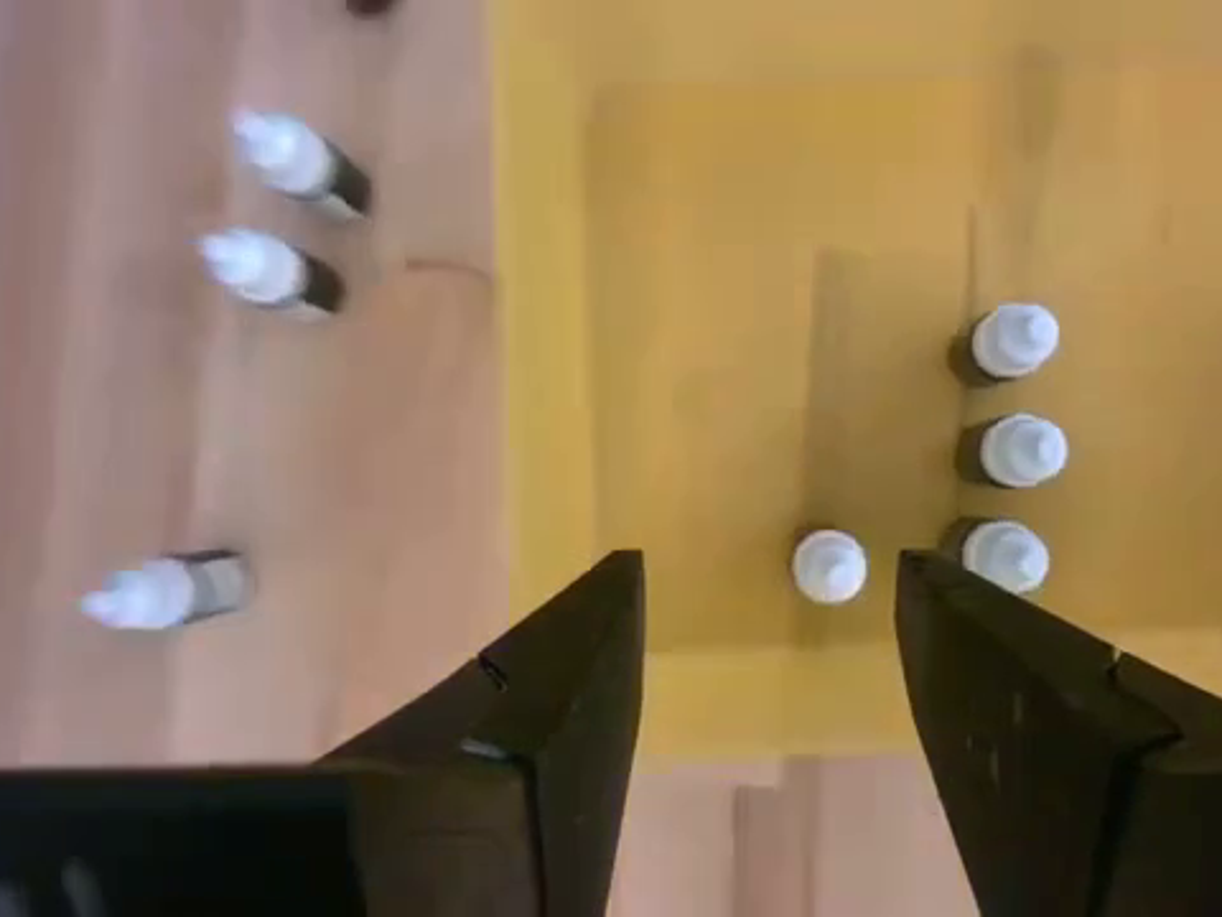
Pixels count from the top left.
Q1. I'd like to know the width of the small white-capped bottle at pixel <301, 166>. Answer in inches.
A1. I'd estimate 0.7 in.

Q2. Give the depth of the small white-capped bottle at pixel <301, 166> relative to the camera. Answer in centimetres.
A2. I'd estimate 21.1 cm.

